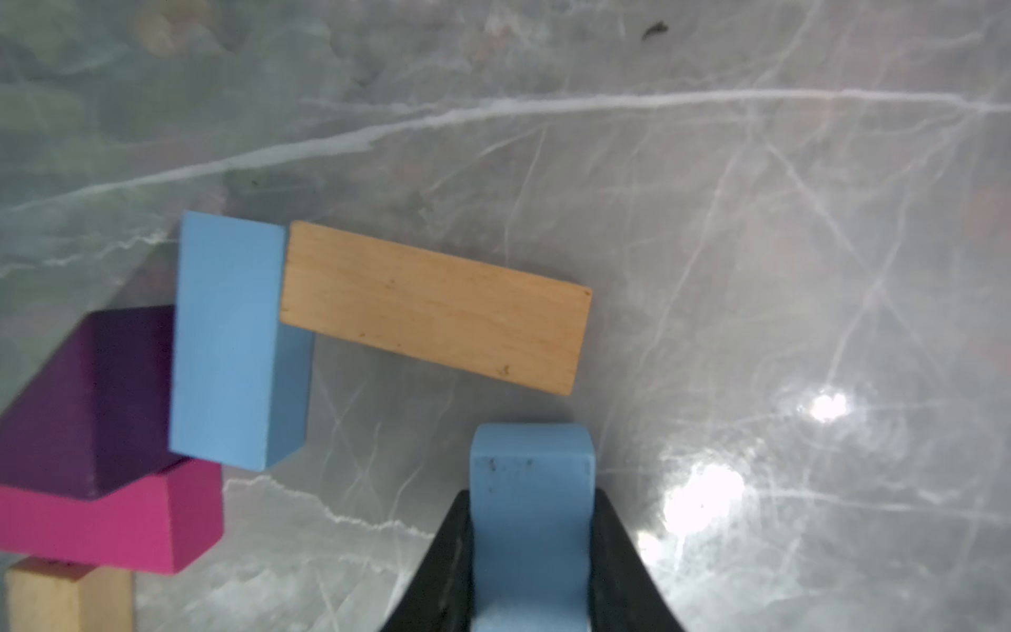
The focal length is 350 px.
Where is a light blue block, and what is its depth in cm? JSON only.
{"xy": [244, 358], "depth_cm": 9.1}
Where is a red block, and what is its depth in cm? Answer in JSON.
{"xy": [149, 527], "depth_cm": 9.8}
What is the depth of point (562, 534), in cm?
7.8
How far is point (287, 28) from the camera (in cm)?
9.8
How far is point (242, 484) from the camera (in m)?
0.11
